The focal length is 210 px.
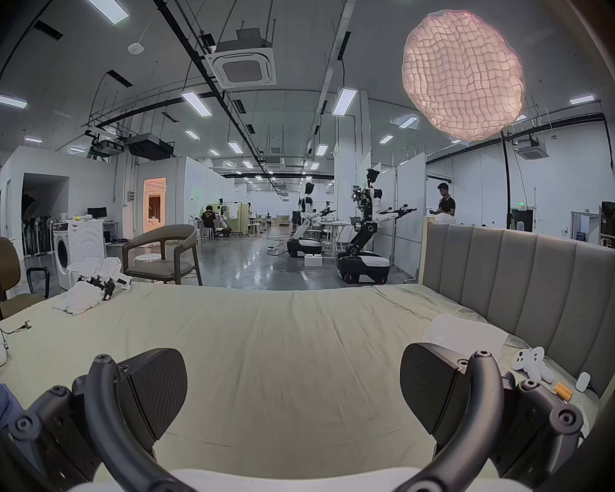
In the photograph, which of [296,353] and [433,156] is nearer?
[296,353]

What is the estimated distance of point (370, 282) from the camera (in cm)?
263.3

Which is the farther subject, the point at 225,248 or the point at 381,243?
the point at 225,248

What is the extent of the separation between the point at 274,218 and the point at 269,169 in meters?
2.068

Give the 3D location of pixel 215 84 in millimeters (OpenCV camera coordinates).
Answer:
(-1998, -3640, 3391)

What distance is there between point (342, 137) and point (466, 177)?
4944mm

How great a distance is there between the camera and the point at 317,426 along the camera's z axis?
0.895 feet

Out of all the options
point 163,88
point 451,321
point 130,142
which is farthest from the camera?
point 130,142

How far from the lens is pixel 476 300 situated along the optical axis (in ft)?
2.141

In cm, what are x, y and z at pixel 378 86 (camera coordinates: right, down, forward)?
(221.6, -480.6, 483.8)

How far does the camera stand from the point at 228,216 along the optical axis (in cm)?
713.4

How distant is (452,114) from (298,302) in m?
1.398

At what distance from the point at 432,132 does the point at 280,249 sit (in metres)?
7.289

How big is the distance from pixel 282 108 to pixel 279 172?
8.323ft

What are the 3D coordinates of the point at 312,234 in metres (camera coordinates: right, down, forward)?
(0.103, -0.265, 4.628)

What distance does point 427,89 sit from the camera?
0.931 m

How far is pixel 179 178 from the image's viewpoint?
603.8 cm

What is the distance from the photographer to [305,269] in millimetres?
3367

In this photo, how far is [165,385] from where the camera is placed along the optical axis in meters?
0.065

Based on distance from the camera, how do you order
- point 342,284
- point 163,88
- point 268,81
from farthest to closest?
point 163,88, point 268,81, point 342,284

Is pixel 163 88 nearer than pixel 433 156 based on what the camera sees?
Yes

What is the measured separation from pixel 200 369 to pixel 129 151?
25.977ft

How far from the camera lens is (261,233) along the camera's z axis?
7.450 m
